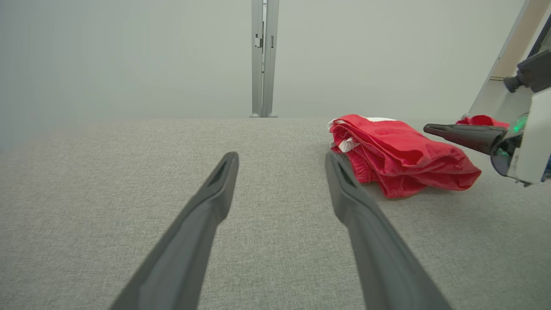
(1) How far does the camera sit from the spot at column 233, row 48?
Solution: It's roughly 65.1 centimetres from the lens.
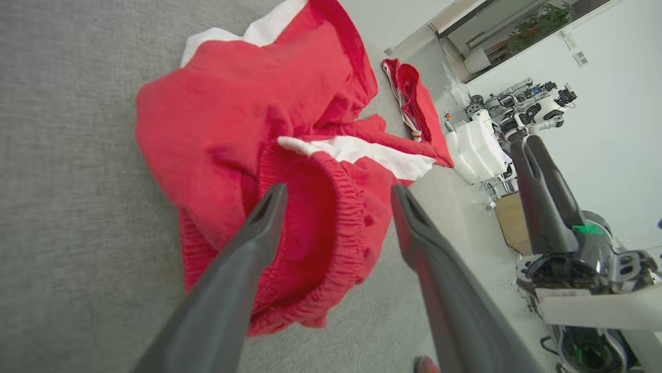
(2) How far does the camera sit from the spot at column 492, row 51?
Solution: It's roughly 391.6 centimetres from the lens.
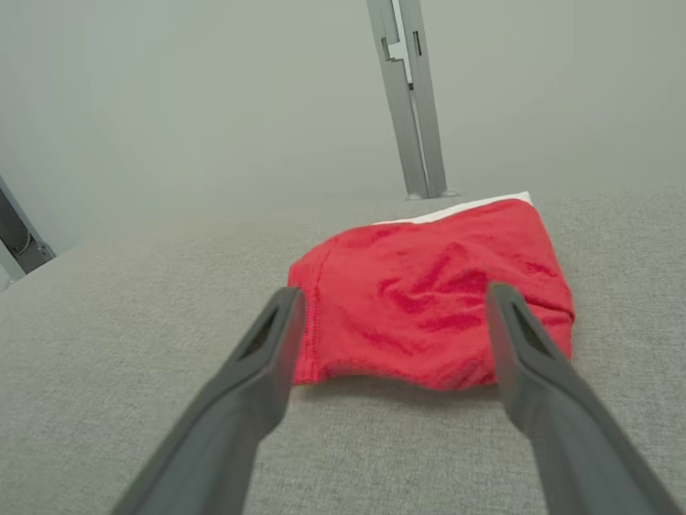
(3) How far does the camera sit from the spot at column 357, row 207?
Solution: It's roughly 50.1 centimetres from the lens.
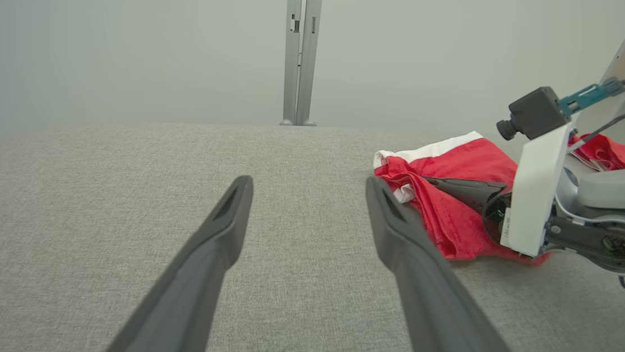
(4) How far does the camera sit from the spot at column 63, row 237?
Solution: It's roughly 21.4 centimetres from the lens.
